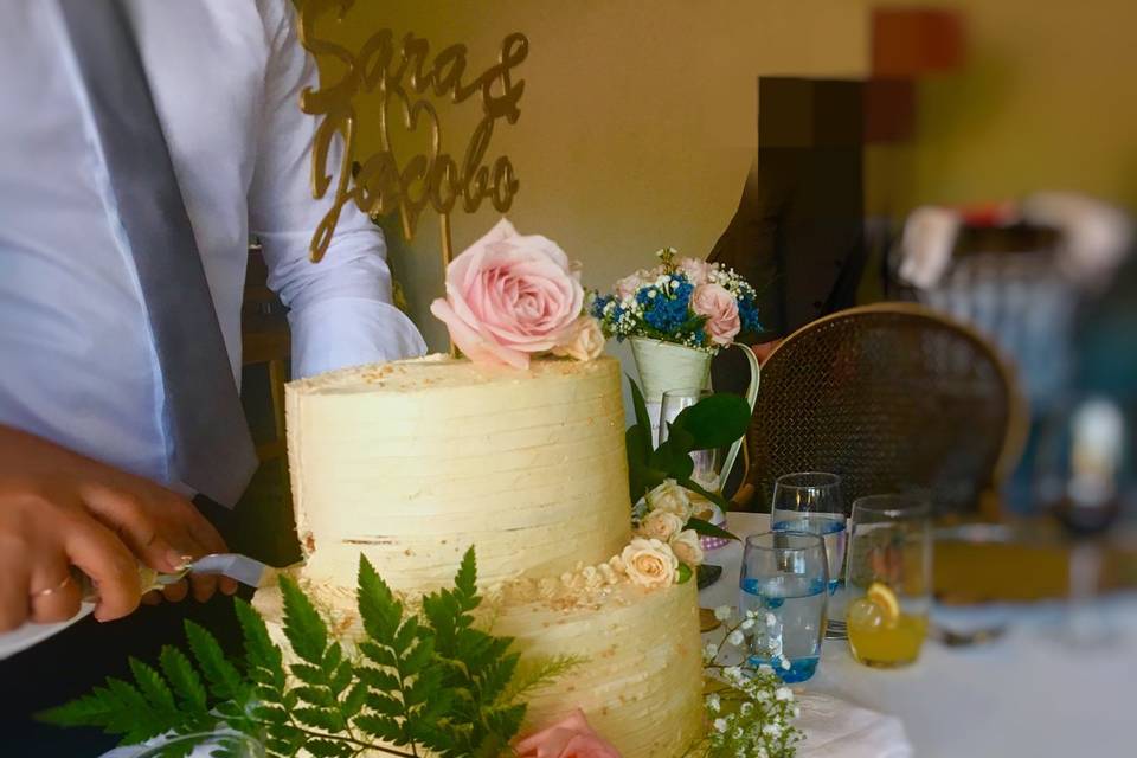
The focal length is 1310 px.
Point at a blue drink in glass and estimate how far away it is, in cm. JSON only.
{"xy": [820, 519], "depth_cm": 100.0}
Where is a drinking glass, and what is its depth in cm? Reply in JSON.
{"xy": [888, 579], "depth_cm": 83.8}
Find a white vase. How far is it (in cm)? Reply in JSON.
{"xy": [682, 377], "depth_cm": 120.4}
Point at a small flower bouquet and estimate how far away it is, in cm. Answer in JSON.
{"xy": [680, 304], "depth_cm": 120.7}
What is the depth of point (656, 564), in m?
0.735
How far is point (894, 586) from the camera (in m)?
0.835
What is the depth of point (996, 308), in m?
1.353
